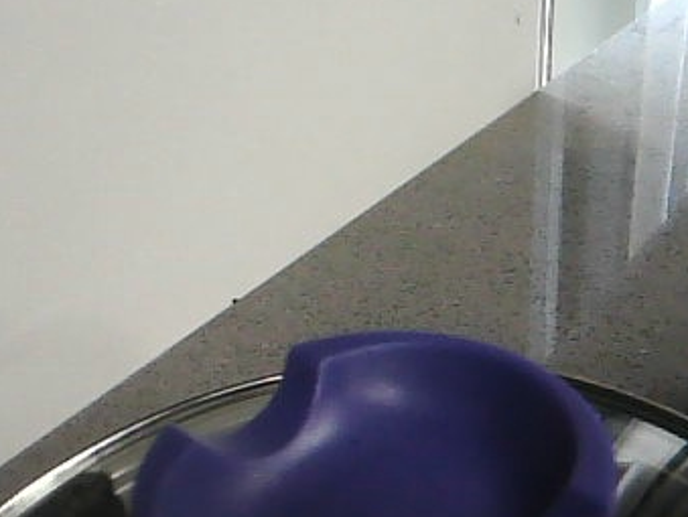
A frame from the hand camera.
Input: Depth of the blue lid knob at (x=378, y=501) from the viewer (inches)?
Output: 5.3 in
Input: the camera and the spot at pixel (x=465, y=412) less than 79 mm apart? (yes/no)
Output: no
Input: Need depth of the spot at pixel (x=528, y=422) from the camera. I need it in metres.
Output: 0.139 m
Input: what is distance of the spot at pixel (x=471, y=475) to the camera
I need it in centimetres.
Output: 13.6 cm
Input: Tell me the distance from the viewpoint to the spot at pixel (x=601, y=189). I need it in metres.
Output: 0.621 m
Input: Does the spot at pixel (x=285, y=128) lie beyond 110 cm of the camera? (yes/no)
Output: no
